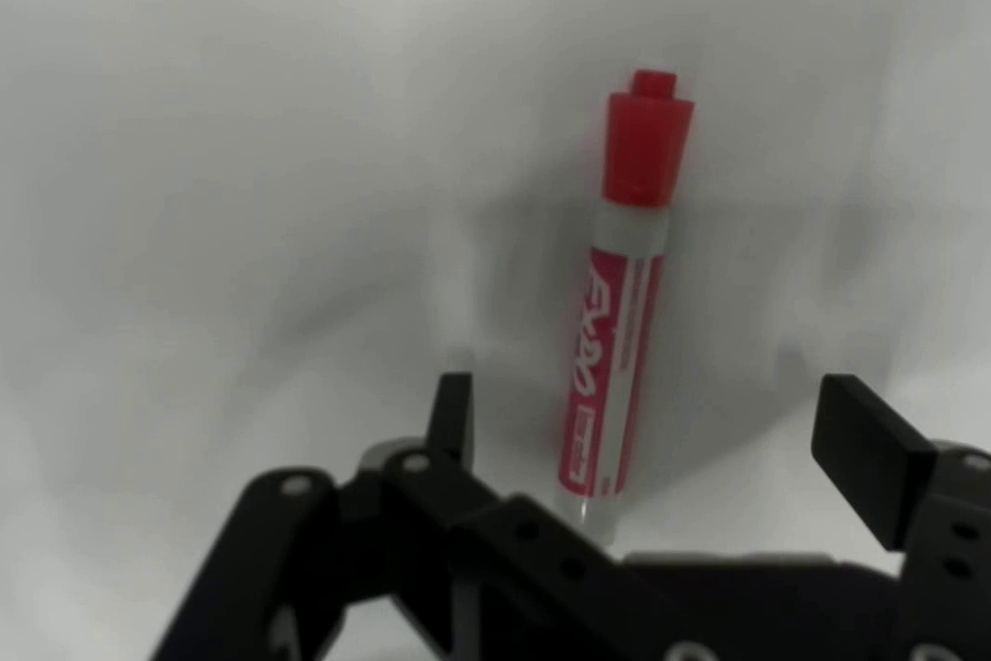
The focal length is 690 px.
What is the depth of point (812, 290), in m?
0.17
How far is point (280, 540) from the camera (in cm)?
9.7
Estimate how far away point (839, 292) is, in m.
0.17
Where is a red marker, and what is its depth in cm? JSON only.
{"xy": [648, 114], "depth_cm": 13.2}
